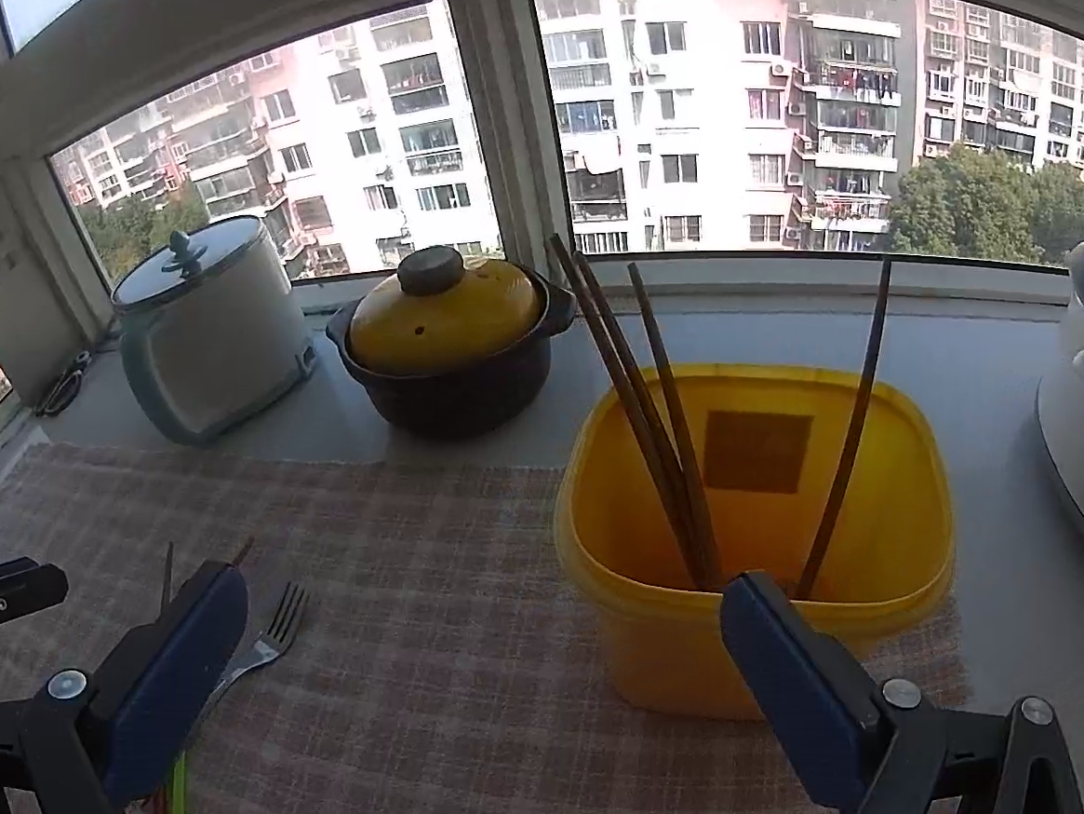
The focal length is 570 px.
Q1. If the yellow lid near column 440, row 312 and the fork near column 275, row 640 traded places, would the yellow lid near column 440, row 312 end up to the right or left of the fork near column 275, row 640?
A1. left

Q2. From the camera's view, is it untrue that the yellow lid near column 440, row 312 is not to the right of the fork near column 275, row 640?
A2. yes

